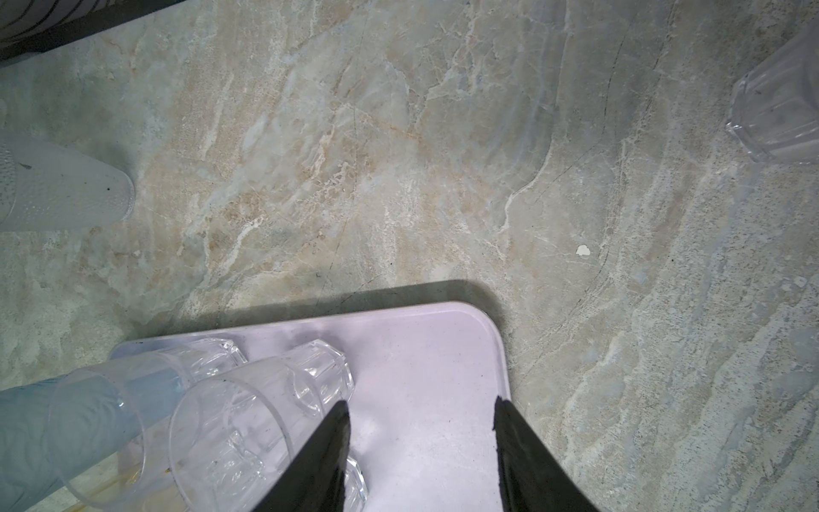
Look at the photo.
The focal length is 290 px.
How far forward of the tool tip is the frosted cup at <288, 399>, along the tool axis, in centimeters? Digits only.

4.9

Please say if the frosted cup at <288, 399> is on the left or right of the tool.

left

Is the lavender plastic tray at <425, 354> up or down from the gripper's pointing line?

down

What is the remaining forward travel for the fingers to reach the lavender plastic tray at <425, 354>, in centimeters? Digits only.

10.5

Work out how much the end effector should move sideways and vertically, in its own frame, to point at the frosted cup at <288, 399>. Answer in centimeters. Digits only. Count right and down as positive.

(-7.3, 5.5)

